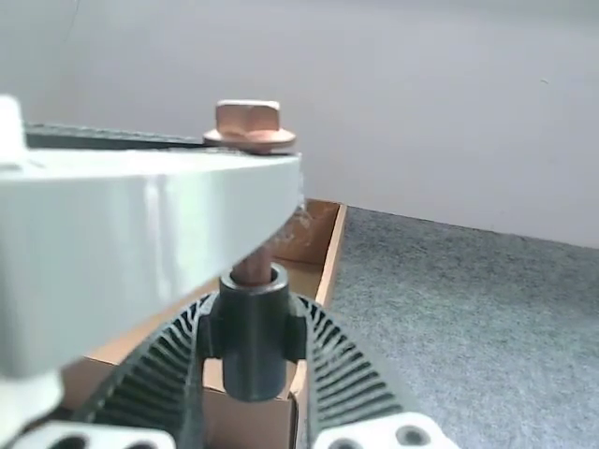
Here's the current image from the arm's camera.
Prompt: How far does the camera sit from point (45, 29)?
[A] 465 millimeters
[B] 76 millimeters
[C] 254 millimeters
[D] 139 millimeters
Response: [A] 465 millimeters

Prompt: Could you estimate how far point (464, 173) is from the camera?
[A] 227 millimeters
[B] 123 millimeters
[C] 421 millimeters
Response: [C] 421 millimeters

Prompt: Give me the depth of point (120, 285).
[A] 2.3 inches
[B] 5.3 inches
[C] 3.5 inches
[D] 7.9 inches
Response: [A] 2.3 inches

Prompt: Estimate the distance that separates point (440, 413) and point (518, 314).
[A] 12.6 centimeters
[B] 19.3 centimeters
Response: [A] 12.6 centimeters

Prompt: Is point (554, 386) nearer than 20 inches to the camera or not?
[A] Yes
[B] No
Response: [A] Yes

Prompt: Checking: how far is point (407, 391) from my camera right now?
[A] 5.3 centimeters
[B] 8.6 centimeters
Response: [B] 8.6 centimeters

